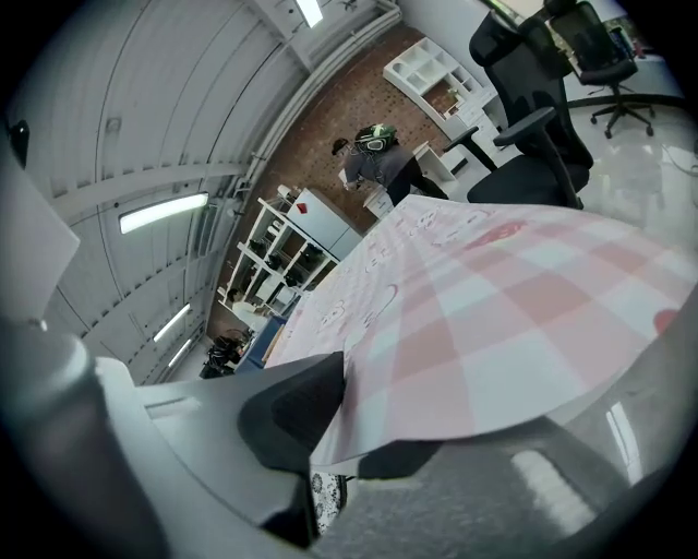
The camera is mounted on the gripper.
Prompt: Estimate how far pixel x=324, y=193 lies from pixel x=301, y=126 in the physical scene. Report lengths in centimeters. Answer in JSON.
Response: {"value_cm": 122}

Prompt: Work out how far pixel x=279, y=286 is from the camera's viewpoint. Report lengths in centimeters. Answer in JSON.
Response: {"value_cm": 308}

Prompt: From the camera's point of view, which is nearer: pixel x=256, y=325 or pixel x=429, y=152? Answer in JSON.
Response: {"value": "pixel x=429, y=152"}

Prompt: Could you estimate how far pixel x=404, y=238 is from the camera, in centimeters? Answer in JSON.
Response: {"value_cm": 36}

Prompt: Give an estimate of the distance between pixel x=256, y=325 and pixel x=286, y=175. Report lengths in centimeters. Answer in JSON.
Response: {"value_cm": 277}

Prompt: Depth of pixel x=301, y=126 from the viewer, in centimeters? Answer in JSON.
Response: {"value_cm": 209}

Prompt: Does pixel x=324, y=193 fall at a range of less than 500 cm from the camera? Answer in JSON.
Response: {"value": true}

